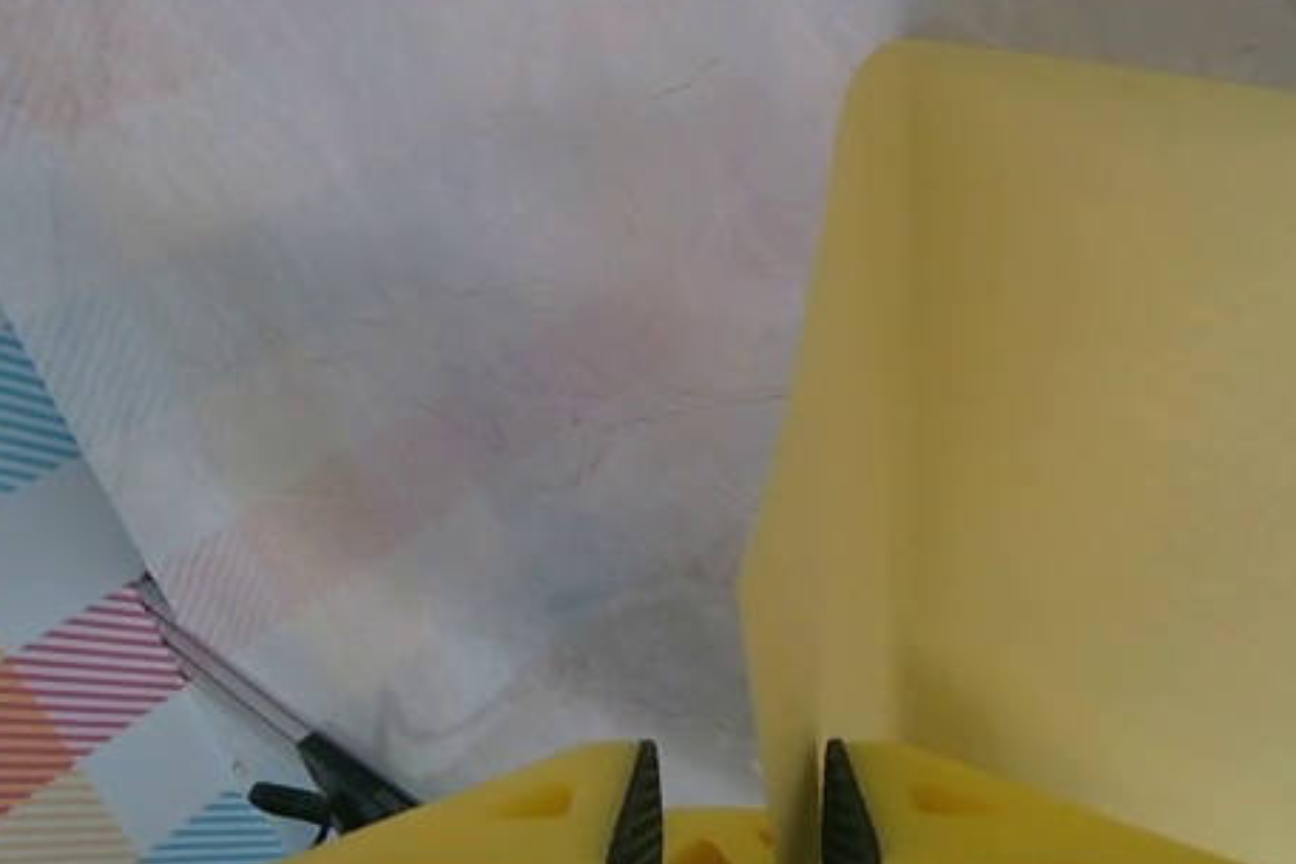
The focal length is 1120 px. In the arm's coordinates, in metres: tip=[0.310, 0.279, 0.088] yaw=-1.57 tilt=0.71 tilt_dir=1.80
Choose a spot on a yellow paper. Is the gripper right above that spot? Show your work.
Yellow paper: at (1206, 501)
Where the gripper would land: (1112, 399)
Error right in the picture ≈ 0.014 m
Error up in the picture ≈ -0.010 m
Picture right, in the arm's axes = (cos(yaw), sin(yaw)) = (cos(-1.57), sin(-1.57)) = (0.001, -1.000)
Picture up, in the arm's axes = (-sin(yaw), cos(yaw)) = (1.000, 0.001)
Move = error right × picture right + error up × picture up = 0.014 × (0.001, -1.000) + (-0.010) × (1.000, 0.001) = (-0.010, -0.014) m
Goal = tip + move = (0.310, 0.279) + (-0.010, -0.014) = (0.300, 0.265) m
Length of the move = √((-0.010)² + (-0.014)²) = 0.017 m
Lined up (within 0.02 m)? 0.017 < 0.02, so yes
